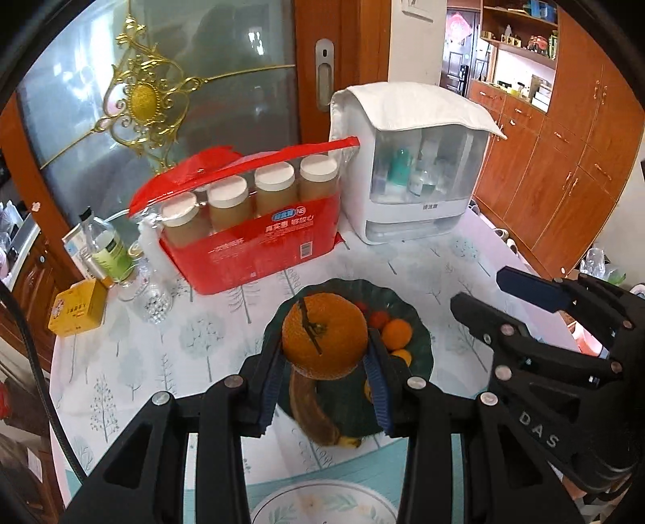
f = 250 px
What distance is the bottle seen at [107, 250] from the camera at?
35.2 centimeters.
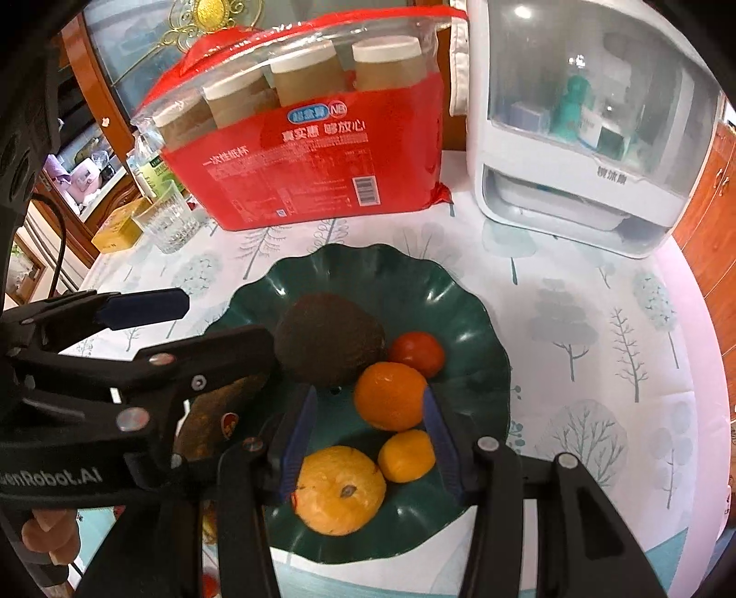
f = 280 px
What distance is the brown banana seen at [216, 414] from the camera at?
16.2 centimeters.
